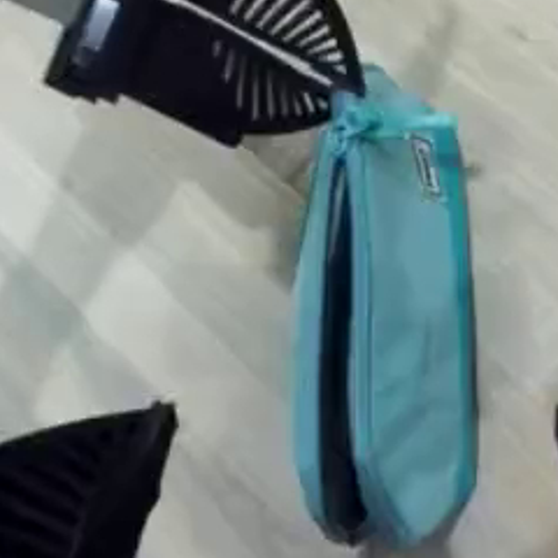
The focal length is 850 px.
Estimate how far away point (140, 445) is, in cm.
16.7
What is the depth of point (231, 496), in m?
0.46
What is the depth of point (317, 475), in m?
0.37
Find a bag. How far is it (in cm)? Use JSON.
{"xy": [384, 331], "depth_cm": 37.4}
